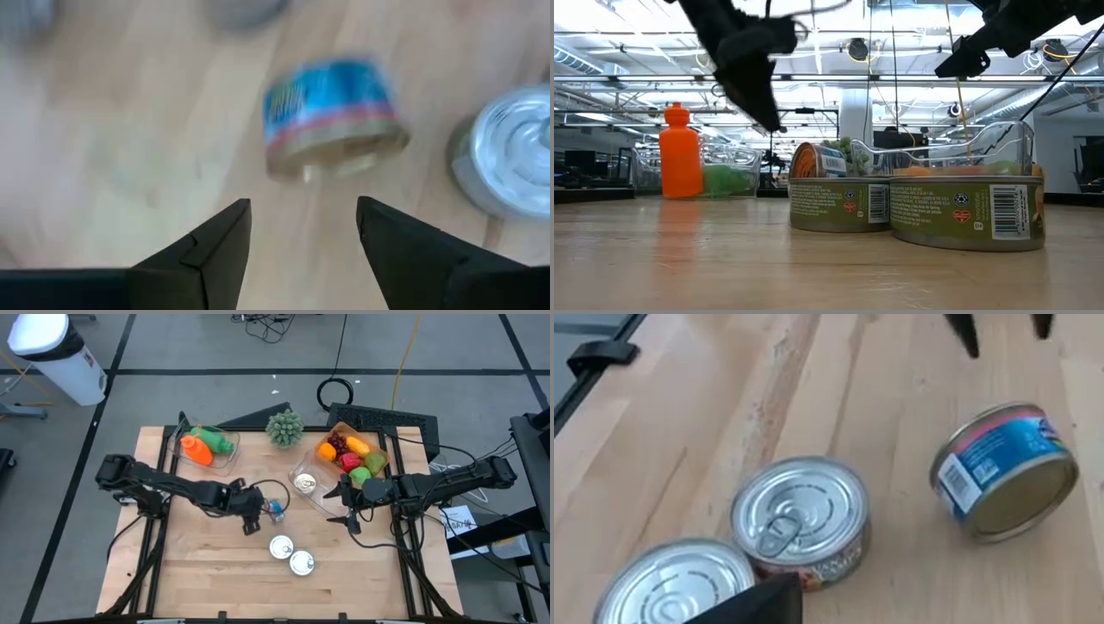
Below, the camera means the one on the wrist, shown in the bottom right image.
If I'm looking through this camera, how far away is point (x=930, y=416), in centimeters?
It's about 40.5 cm away.
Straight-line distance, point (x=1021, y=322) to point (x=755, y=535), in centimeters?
Around 35.0 cm, point to point.
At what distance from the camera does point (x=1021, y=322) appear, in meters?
Estimated at 0.485 m.
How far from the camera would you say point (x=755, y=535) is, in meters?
Somewhere near 0.305 m.
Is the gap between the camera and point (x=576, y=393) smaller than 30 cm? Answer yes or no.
No
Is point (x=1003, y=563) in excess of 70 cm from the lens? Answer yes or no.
No
